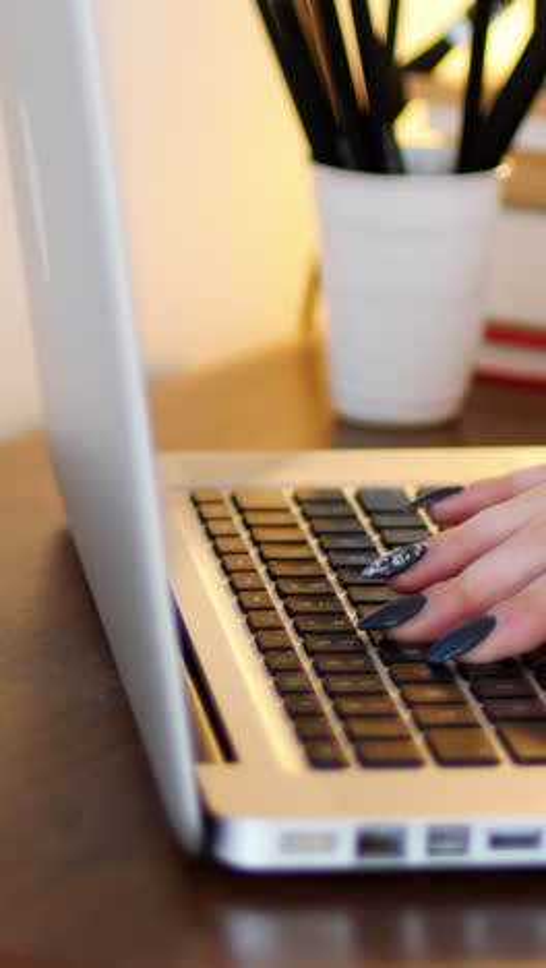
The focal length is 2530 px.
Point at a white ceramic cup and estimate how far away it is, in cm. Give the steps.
Position in the image: (404, 286)
Opposite edges: (396, 422), (412, 152)
Apparent size = sqrt((412 - 396)**2 + (422 - 152)**2) = 270 px
Real size ~ 9.6 cm
Depth = focal length * real size / apparent size = 2530 * 9.6 / 270 = 90.0 cm
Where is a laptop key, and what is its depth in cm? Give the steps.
Position in the image: (462, 747)
Opposite edges: (427, 739), (495, 753)
Apparent size = sqrt((495 - 427)**2 + (753 - 739)**2) = 69 px
Real size ~ 1.7 cm
Depth = focal length * real size / apparent size = 2530 * 1.7 / 69 = 62.3 cm
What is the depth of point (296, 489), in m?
0.787
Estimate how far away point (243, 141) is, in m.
1.033
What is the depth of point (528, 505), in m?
0.735
